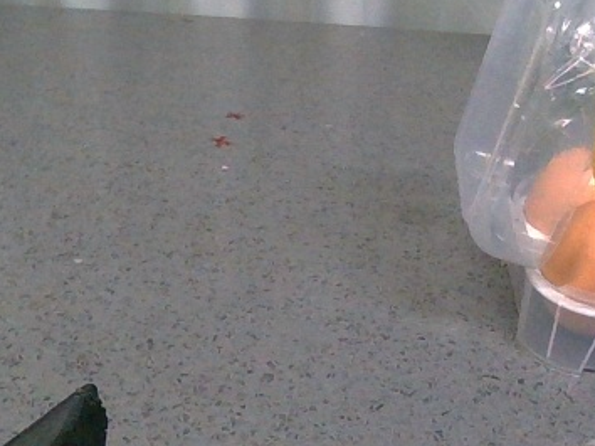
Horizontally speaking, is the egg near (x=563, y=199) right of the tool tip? Yes
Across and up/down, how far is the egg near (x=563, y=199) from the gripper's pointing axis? The gripper should go 8.9 cm right and 4.0 cm down.
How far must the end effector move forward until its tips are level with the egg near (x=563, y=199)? Looks like 16.6 cm.
